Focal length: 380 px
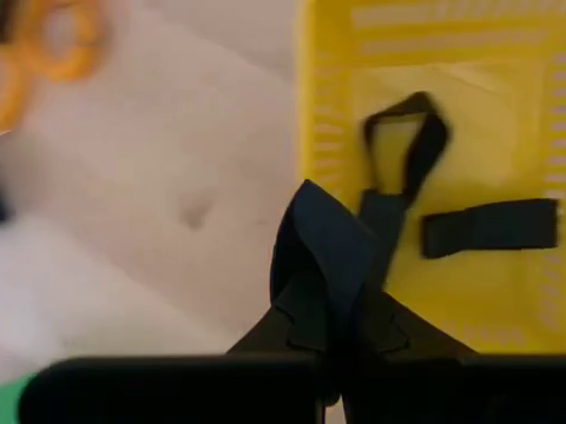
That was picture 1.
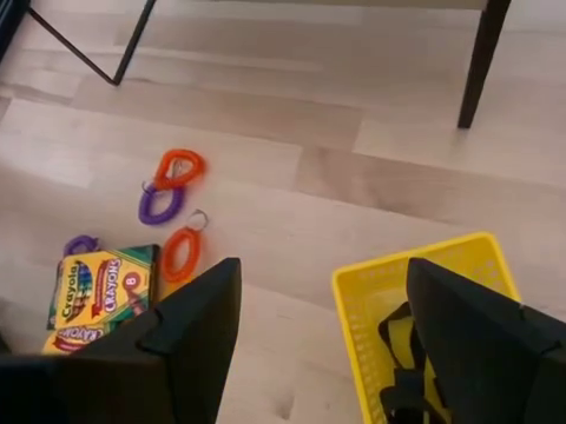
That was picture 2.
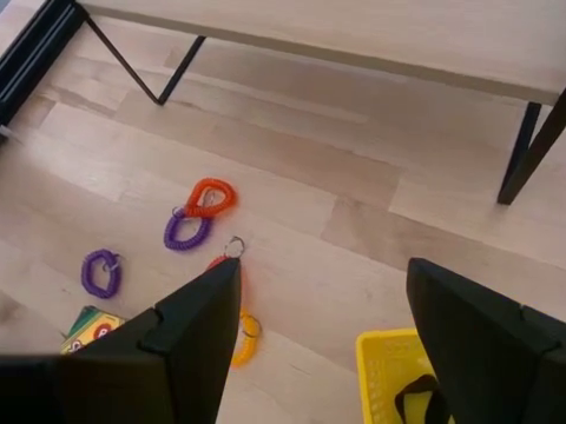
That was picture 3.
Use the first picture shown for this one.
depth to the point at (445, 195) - 18.3 centimetres
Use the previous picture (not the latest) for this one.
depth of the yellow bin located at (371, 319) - 30.7 centimetres
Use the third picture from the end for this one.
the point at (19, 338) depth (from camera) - 25.6 centimetres
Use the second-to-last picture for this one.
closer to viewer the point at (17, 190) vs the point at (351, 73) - the point at (351, 73)
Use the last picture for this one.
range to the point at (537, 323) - 6.7 centimetres
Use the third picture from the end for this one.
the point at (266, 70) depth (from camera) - 19.8 centimetres
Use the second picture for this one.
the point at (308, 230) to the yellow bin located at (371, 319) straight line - 9.5 centimetres
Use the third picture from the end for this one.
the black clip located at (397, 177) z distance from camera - 18.6 centimetres
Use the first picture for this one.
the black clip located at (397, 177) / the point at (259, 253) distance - 8.4 centimetres
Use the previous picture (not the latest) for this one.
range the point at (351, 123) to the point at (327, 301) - 17.0 centimetres
